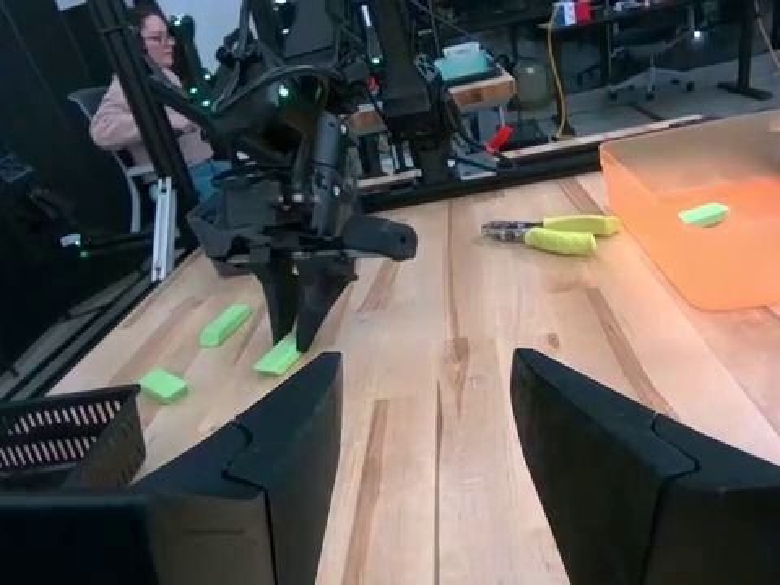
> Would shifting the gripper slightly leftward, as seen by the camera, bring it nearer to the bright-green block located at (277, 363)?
yes
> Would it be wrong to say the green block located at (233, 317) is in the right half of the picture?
yes
